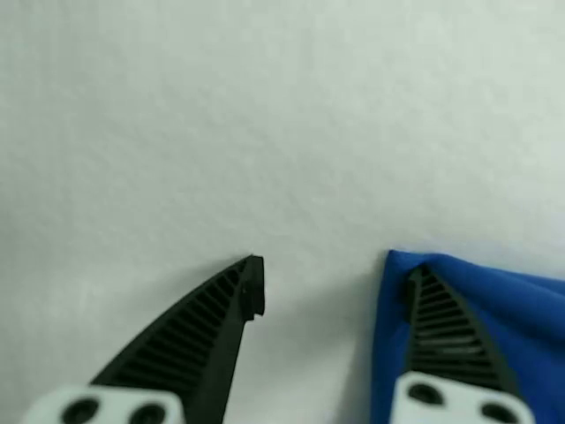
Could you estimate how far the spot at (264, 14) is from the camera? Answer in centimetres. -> 11.9
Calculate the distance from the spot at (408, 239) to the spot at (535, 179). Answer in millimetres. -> 45
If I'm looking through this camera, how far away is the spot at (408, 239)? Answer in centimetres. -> 13.3
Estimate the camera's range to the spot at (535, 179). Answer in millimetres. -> 131
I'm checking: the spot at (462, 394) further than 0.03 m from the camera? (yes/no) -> yes
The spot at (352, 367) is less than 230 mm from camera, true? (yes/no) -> yes
